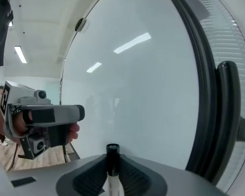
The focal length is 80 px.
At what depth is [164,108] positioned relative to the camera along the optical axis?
0.349ft

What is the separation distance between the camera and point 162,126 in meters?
0.104

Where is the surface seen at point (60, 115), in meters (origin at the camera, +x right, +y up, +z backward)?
(-0.081, -0.020, -0.091)

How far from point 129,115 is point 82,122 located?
0.242m

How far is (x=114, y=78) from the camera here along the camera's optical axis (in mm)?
188

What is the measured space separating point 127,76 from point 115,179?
0.565 ft

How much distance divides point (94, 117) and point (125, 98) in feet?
0.434

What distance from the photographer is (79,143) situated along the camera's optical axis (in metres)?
0.328

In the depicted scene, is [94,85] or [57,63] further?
[57,63]

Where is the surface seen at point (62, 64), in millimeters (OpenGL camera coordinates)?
(-2817, 1758, -3429)

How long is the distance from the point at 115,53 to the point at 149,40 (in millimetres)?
88

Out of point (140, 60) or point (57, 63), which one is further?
point (57, 63)

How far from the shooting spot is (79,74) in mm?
380

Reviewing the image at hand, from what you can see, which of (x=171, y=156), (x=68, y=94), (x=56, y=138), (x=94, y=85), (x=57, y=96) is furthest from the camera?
(x=57, y=96)

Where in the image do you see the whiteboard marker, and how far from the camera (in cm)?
(112, 185), 8.1 cm

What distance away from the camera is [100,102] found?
0.721ft

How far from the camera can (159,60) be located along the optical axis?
0.118 m

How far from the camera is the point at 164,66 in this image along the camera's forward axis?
11.2 cm
